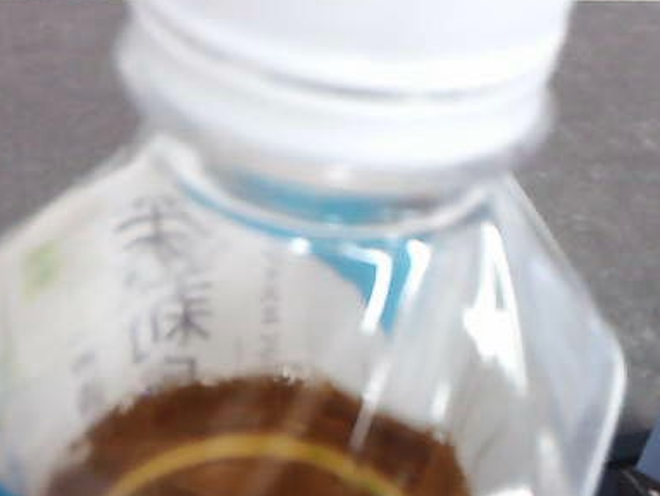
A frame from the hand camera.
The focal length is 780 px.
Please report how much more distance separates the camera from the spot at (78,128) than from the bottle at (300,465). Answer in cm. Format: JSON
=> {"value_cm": 25.5}
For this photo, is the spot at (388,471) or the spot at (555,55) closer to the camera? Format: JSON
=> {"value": "spot at (388,471)"}
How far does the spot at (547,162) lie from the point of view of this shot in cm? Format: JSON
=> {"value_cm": 46.7}
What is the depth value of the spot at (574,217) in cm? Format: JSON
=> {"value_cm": 42.3}
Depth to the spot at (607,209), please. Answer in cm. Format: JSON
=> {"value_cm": 43.5}
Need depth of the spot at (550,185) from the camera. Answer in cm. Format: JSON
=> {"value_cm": 44.8}
